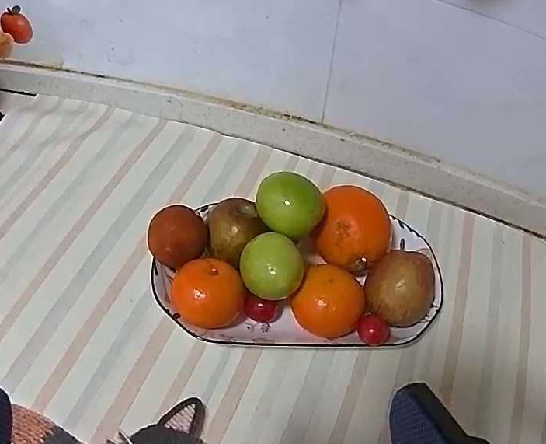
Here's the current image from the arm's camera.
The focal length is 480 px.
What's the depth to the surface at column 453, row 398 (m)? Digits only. 0.392
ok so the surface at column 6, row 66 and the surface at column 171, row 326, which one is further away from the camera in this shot surface at column 6, row 66
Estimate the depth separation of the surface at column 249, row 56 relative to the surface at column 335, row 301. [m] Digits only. 0.133
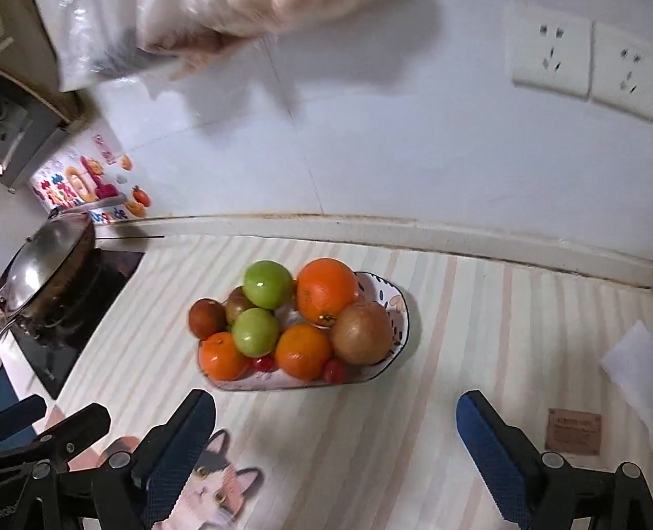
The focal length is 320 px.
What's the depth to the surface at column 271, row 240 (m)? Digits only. 0.558
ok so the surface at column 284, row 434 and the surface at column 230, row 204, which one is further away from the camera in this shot surface at column 230, row 204
